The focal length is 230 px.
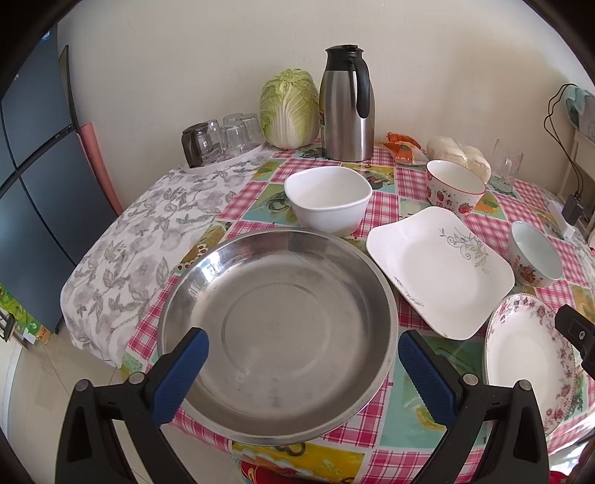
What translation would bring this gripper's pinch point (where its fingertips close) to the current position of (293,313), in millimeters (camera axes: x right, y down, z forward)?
(-8, 19, 106)

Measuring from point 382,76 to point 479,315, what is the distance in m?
0.61

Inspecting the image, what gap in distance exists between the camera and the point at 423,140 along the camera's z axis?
0.54 m

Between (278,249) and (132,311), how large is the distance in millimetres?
226

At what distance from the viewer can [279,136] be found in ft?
1.61

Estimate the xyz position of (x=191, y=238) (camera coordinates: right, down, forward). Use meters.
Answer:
(-0.178, -0.038, 0.340)

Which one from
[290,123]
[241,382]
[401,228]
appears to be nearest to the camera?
[241,382]

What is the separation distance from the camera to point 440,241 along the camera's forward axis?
277mm

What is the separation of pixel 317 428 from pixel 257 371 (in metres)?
0.09

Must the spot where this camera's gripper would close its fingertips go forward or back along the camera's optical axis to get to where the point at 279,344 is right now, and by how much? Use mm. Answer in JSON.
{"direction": "forward", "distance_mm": 83}

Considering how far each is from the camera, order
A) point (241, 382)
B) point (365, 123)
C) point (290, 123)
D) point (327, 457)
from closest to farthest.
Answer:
point (327, 457) → point (241, 382) → point (365, 123) → point (290, 123)

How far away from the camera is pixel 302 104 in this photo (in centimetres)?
43.1

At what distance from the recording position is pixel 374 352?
183mm

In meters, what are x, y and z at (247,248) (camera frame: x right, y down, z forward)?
(-0.067, -0.017, 0.281)

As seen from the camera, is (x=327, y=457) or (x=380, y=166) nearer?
(x=327, y=457)

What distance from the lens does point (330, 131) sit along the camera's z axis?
442mm

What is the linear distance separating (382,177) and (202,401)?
45.9cm

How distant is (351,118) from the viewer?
402 mm

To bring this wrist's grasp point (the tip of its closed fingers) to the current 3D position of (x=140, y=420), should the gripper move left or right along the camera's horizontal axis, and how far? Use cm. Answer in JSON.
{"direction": "left", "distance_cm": 4.7}

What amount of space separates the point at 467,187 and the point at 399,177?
14.0cm

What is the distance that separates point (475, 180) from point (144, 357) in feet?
1.87

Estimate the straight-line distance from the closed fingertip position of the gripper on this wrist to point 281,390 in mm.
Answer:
97

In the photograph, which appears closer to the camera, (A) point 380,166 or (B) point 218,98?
(A) point 380,166

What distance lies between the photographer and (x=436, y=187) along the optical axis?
0.30 metres

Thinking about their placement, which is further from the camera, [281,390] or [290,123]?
[290,123]

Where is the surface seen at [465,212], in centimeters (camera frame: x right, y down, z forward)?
(27.2, -8.2, 30.1)

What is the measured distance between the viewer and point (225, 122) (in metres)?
0.58
